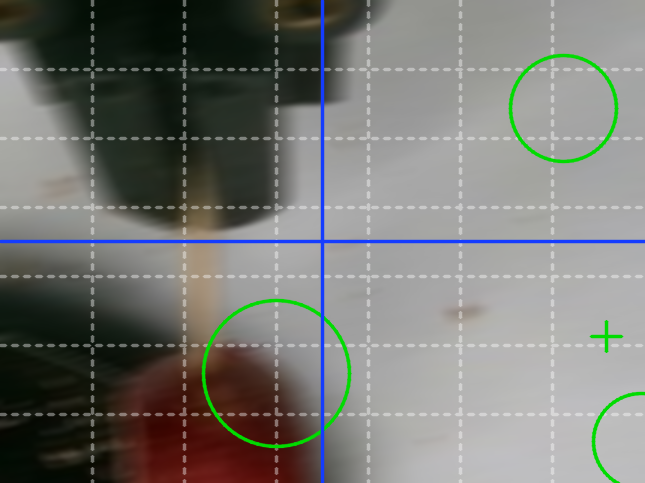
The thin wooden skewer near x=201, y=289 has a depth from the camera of 112 mm.
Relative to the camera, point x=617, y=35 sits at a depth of 150 mm.
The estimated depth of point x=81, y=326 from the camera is 211 mm.
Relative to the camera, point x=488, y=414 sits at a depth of 221 mm.
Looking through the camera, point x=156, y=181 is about 95 mm away.
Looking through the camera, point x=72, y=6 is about 72 mm away.
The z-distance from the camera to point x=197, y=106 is 82 mm.
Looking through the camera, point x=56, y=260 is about 197 mm away.
